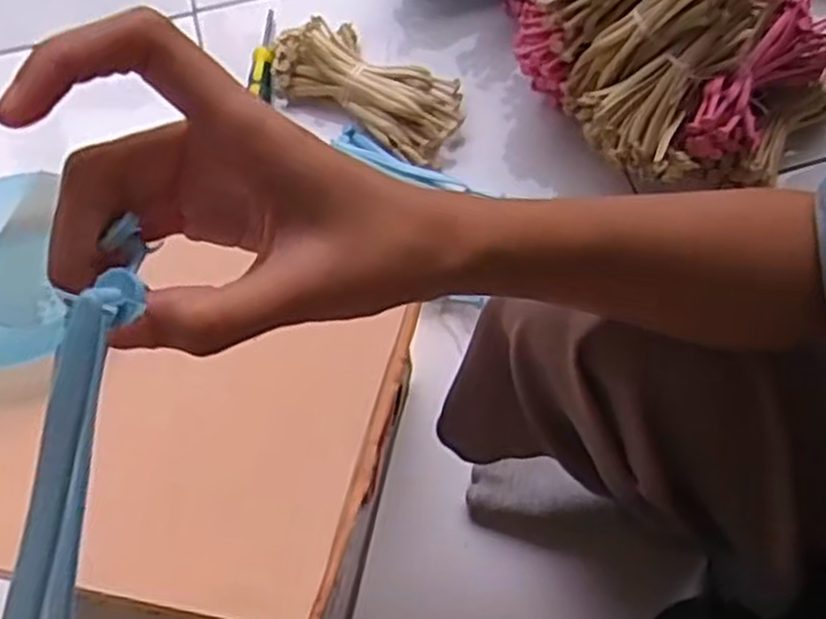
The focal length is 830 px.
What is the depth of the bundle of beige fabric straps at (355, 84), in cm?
89.3
